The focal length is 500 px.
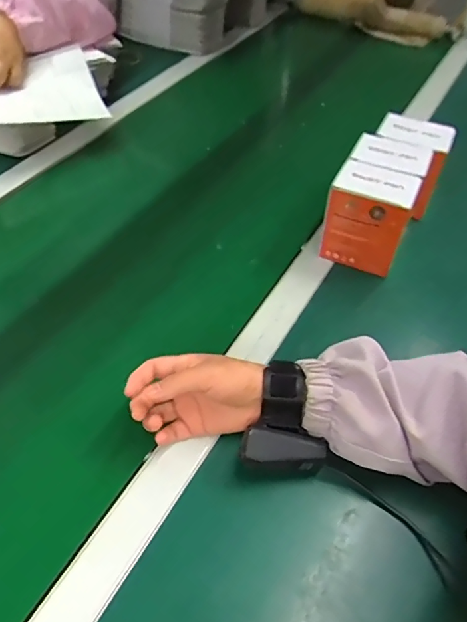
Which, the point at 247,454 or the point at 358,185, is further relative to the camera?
the point at 358,185

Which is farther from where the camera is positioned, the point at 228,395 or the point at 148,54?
the point at 148,54

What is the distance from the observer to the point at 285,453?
399 millimetres

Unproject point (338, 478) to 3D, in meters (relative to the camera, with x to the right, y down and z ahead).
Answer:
(0.089, 0.141, 0.418)

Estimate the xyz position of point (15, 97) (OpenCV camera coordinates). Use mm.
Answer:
(-330, -324, 751)

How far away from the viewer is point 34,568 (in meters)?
0.431

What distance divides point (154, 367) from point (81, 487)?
144mm

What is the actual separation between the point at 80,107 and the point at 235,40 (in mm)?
480

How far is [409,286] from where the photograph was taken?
1.872 feet

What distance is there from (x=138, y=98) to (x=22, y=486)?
29.83 inches

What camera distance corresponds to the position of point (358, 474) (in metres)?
0.413

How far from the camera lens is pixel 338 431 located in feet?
1.324

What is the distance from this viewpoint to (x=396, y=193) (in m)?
0.531

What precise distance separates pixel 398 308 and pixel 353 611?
1.122 ft

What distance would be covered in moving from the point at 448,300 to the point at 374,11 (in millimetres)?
820

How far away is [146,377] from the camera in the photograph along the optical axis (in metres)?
0.431

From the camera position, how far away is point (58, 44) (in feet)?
2.669

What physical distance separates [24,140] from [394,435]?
0.662m

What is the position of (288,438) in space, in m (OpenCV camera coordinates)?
(0.045, 0.105, 0.407)

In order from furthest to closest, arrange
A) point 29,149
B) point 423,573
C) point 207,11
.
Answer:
1. point 207,11
2. point 29,149
3. point 423,573

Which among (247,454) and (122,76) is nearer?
(247,454)

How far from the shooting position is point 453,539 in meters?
0.379

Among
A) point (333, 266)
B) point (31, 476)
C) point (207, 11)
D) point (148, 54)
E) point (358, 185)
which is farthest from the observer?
point (148, 54)
